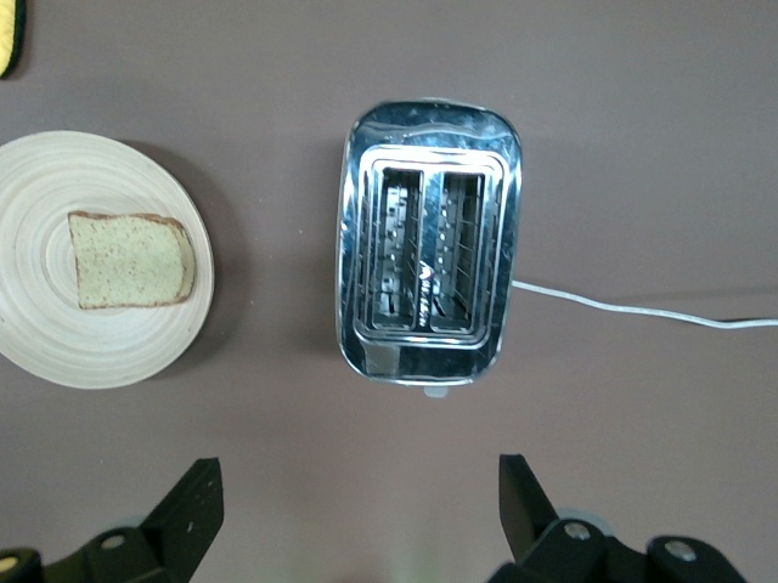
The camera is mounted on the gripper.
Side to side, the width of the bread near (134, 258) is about 14.3 centimeters.
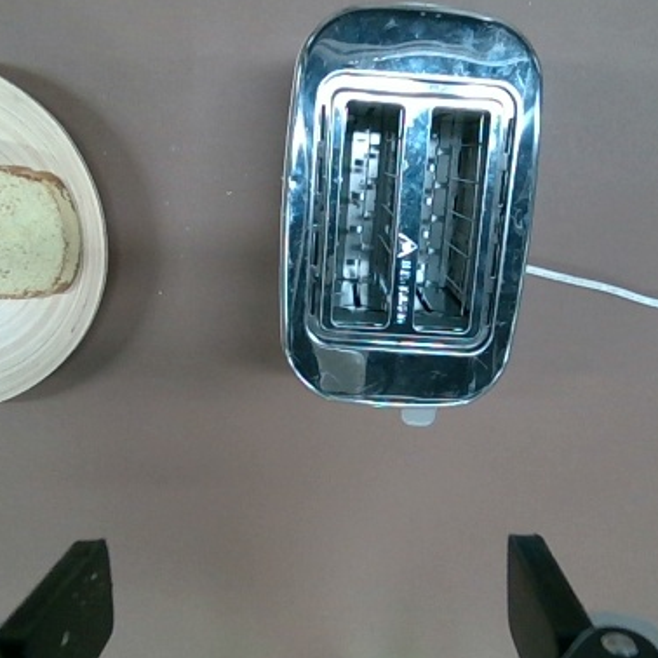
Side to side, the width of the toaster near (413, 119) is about 15.5 centimeters.
